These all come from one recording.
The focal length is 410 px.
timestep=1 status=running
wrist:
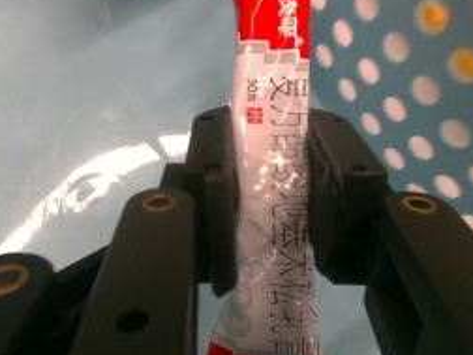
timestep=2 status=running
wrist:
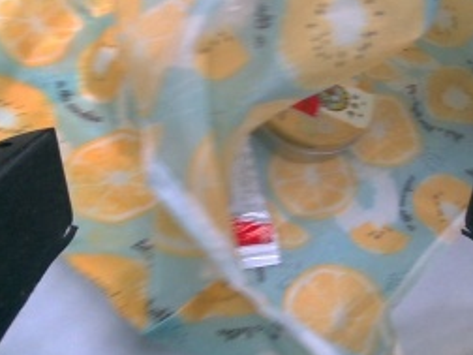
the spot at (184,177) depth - 0.131 m
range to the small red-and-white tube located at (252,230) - 0.192 m
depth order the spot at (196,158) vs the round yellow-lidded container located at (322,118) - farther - the round yellow-lidded container located at (322,118)
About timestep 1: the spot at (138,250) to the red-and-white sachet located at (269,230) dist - 0.034 m
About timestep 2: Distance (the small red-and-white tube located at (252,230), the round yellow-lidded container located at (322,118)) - 0.069 m
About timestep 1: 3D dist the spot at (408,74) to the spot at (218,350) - 0.092 m
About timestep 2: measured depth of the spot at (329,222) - 0.212 m
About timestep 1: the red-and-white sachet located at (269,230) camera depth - 0.090 m
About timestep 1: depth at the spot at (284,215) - 0.090 m
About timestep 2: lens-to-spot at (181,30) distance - 0.134 m
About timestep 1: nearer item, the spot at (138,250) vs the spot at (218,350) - the spot at (138,250)
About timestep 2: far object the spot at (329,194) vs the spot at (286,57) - the spot at (329,194)
